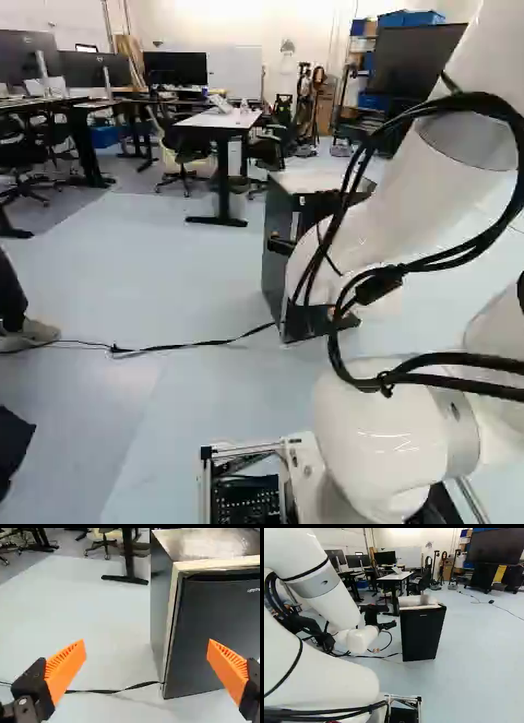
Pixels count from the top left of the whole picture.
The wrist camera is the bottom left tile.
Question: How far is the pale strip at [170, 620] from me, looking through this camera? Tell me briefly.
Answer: I'd estimate 54.7 centimetres.

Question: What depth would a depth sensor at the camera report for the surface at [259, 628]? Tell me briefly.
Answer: Around 54.5 centimetres.

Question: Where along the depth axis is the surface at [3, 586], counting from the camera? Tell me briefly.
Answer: Around 195.4 centimetres.

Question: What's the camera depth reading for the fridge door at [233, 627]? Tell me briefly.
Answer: Close to 52.3 centimetres.

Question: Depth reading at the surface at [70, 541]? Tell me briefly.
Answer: The depth is 300.2 centimetres.

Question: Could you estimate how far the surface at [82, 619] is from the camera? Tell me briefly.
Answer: It's roughly 143.2 centimetres from the lens.

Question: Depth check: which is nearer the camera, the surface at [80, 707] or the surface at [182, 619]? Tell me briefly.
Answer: The surface at [182, 619] is in front.

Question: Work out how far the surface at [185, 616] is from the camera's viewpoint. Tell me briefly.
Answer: The depth is 46.3 centimetres.

